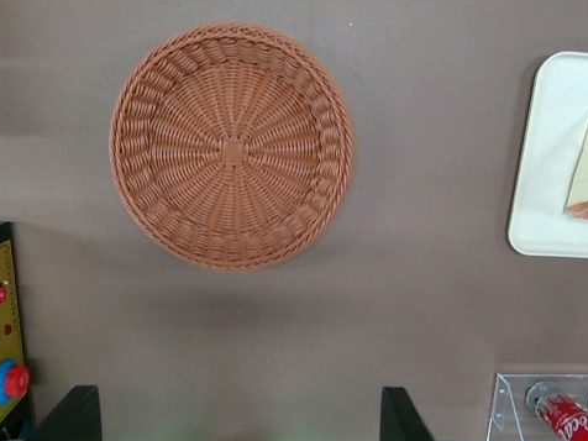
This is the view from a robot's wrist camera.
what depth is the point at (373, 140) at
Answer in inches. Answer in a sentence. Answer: Measured from the camera, the point at (373, 140) is 25.1 in away.
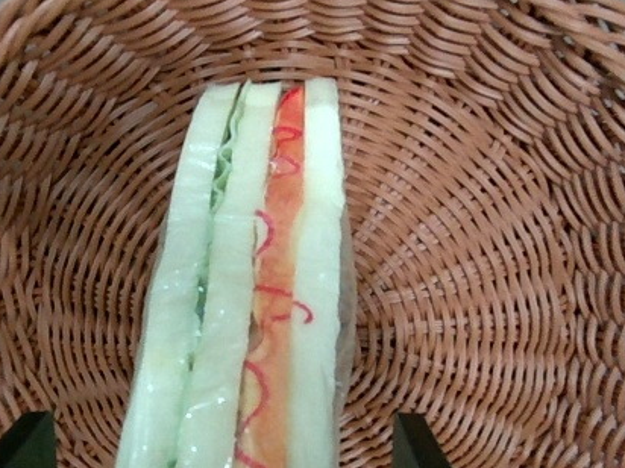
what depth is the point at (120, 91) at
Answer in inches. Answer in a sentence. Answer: Measured from the camera, the point at (120, 91) is 8.4 in away.
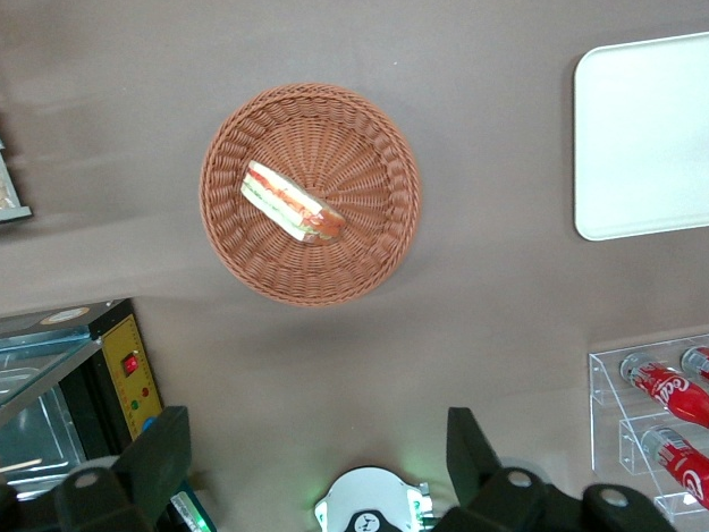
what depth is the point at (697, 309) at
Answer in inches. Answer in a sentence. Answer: Measured from the camera, the point at (697, 309) is 27.3 in away.
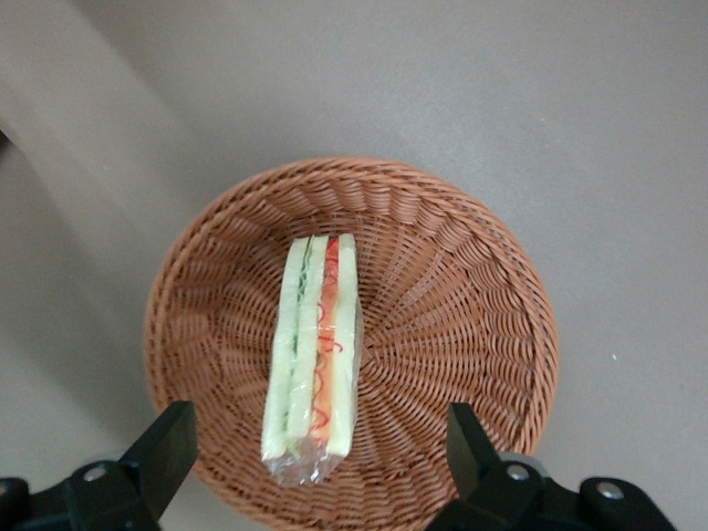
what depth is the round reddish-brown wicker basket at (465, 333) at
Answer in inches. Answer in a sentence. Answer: Measured from the camera, the round reddish-brown wicker basket at (465, 333) is 13.0 in away.
